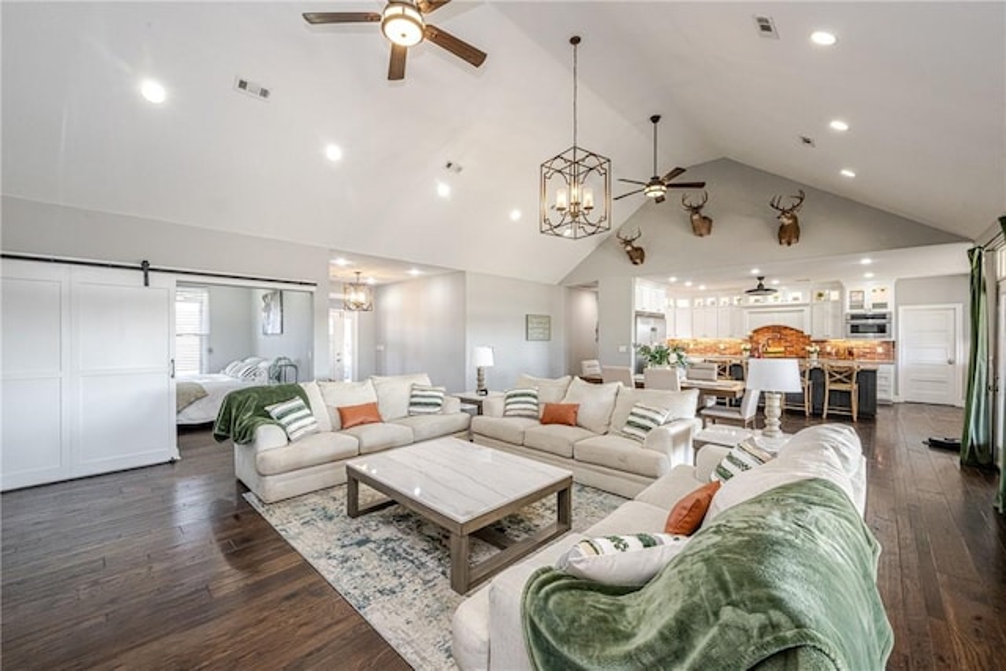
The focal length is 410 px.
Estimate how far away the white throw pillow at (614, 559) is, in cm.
123.1
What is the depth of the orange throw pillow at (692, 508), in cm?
174.2
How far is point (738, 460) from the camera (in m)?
2.18
